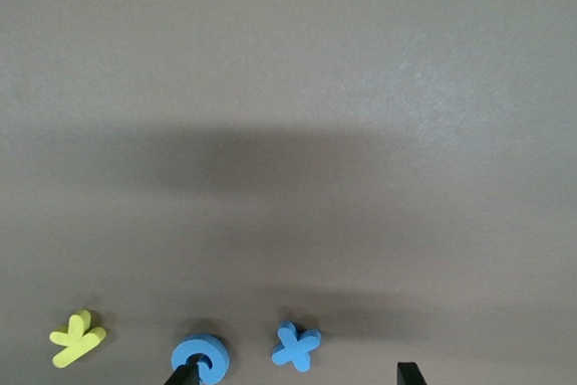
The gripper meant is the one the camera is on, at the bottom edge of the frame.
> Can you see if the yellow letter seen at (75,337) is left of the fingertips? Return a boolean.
True
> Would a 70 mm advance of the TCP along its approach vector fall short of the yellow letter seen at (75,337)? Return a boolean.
False
